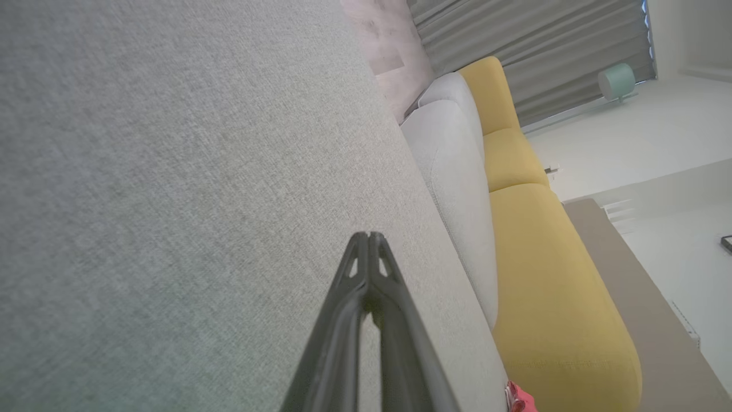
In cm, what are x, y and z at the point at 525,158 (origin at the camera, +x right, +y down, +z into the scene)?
(103.2, -38.6, 178.9)

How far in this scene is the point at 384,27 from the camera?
1.923 meters

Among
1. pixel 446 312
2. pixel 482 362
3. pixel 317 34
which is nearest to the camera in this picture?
pixel 317 34

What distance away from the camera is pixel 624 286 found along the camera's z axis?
109.6 centimetres

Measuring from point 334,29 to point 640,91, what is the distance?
12.368 feet

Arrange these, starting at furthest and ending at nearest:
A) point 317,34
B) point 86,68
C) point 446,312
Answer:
point 446,312
point 317,34
point 86,68

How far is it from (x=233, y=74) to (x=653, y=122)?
302.5 centimetres

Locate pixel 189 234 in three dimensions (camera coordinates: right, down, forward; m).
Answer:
(-0.081, 0.007, 0.127)

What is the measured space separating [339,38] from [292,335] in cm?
32.6

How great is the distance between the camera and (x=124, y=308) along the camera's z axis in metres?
0.104

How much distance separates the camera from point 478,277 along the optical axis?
2.425 ft

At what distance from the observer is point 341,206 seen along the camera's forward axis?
222mm

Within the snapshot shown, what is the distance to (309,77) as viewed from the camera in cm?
23.8

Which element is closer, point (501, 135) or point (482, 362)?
point (482, 362)

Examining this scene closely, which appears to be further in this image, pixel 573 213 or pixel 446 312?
pixel 573 213

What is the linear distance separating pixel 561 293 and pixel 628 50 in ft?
10.860

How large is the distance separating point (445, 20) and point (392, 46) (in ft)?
5.121

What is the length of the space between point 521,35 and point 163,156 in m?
3.760

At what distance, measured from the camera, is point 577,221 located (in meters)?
1.547

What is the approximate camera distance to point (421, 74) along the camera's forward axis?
2552mm

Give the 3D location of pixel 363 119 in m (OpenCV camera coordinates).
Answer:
(-0.002, -0.110, 0.310)

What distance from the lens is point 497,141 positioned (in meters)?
2.311
